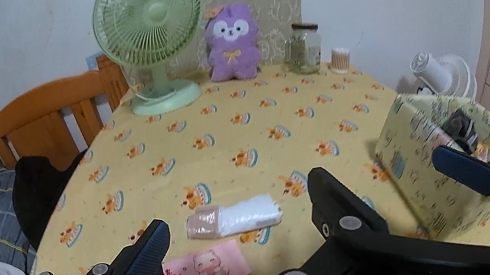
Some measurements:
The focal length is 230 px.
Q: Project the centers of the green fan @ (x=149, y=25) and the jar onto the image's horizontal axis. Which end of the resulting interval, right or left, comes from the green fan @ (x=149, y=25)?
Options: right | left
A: left
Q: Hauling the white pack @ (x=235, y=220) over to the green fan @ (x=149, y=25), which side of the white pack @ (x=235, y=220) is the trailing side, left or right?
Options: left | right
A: right
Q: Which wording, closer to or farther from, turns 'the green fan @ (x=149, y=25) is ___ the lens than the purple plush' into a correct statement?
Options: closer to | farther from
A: closer to
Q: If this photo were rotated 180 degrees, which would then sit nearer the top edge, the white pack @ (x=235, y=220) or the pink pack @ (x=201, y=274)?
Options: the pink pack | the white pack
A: the pink pack
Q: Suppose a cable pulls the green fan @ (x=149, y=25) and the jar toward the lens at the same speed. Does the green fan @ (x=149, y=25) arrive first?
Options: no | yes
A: yes
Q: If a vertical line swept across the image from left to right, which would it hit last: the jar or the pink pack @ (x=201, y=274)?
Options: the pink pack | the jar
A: the jar
